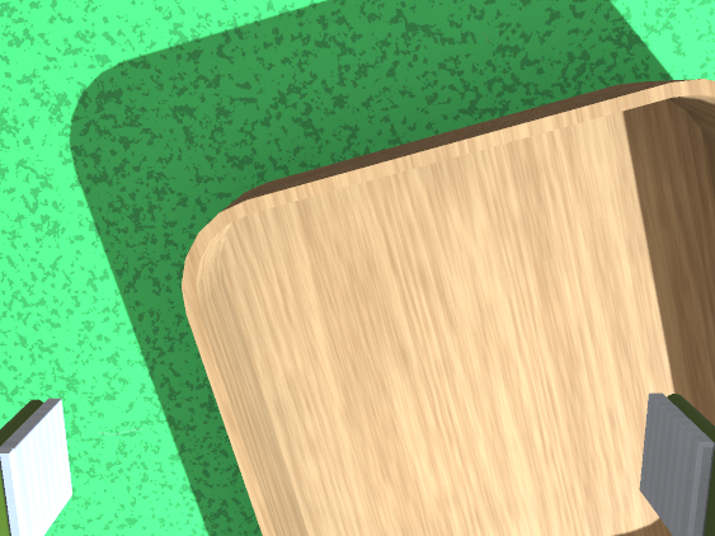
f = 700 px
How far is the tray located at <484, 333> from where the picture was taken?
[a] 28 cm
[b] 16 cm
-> [a] 28 cm
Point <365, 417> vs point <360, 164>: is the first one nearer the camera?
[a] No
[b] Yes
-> [a] No
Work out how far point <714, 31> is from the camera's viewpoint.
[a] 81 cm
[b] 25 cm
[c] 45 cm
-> [b] 25 cm
